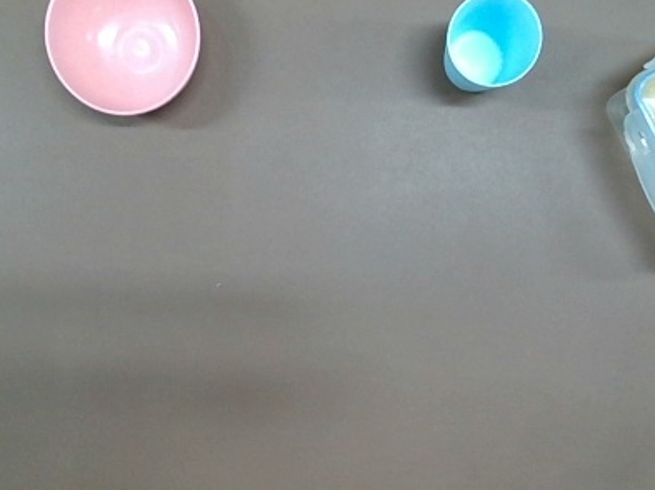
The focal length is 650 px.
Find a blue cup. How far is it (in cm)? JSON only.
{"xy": [494, 30], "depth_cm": 57.1}
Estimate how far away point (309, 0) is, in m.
0.584
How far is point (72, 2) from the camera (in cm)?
54.9
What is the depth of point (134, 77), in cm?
58.2
